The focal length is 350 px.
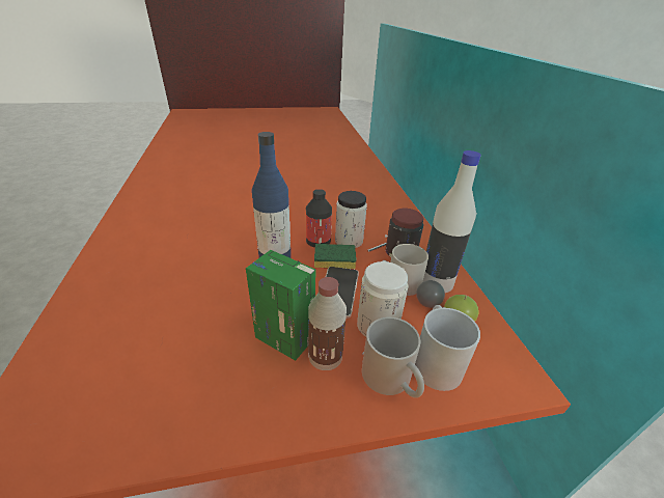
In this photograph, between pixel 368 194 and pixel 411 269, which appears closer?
pixel 411 269

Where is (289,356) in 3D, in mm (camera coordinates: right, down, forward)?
(-74, 188, 614)

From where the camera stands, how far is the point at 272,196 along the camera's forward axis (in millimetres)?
704

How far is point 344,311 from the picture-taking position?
0.544 m

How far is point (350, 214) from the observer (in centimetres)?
82.2

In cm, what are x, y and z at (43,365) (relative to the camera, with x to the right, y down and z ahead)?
(-48.4, 19.6, 58.7)

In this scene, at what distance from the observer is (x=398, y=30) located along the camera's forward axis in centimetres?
160.6

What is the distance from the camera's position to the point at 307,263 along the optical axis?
0.836 metres

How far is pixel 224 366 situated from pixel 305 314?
167 millimetres

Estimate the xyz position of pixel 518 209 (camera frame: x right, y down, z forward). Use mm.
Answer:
(502, -108, 944)

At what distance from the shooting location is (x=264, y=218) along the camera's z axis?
28.86 inches

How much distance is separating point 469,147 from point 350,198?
1.820 feet

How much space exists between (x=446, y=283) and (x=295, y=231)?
41.3 centimetres

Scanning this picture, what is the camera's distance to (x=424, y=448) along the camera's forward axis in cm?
113.0

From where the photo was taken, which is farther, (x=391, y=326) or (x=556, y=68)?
(x=556, y=68)

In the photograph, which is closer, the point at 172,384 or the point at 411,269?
the point at 172,384

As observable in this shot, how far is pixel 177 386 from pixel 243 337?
0.433 ft

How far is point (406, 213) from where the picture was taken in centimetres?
82.6

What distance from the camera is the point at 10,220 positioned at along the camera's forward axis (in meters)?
2.123

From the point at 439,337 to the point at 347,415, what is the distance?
0.212 meters

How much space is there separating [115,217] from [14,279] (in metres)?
1.220

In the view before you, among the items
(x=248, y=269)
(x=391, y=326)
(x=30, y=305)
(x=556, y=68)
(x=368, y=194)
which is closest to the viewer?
(x=248, y=269)

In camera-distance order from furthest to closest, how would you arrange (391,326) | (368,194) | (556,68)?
1. (368,194)
2. (556,68)
3. (391,326)
